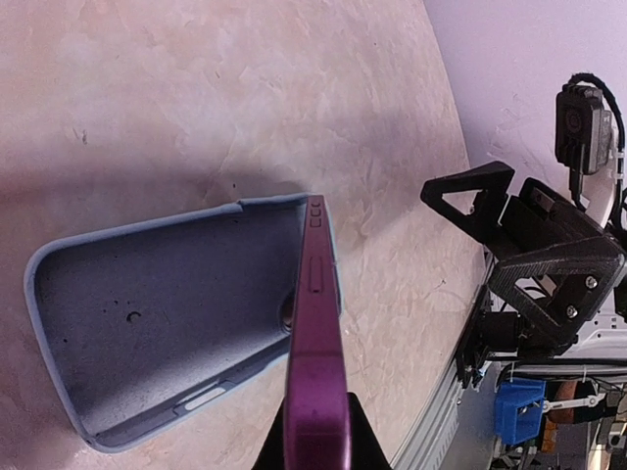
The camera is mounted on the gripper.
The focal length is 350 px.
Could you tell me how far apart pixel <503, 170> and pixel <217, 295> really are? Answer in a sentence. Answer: The distance is about 8.6 inches.
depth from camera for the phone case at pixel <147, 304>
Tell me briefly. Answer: Approximately 4.7 inches.
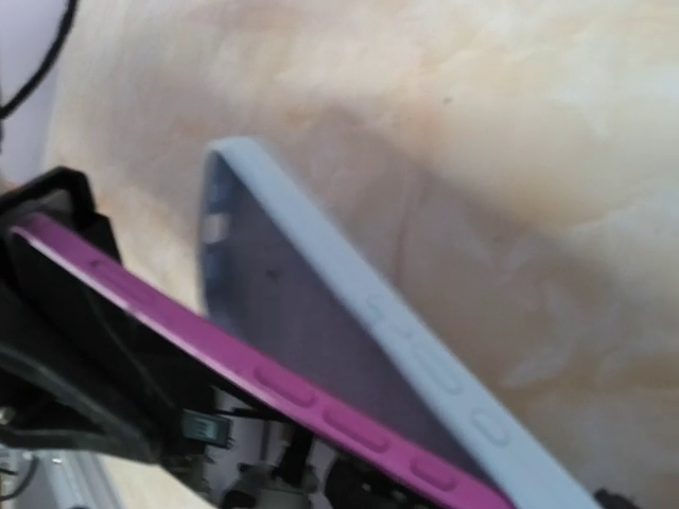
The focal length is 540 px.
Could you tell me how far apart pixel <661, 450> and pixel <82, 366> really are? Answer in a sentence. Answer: The distance is about 5.2 inches.
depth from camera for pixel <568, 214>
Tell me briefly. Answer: Approximately 4.4 inches.
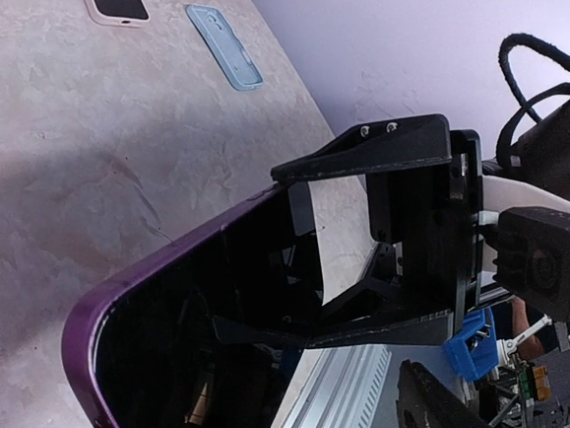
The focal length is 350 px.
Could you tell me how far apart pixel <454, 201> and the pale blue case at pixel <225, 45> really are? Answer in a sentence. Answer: The distance is about 16.5 inches.
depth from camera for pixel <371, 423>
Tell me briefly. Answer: Approximately 14.6 inches.
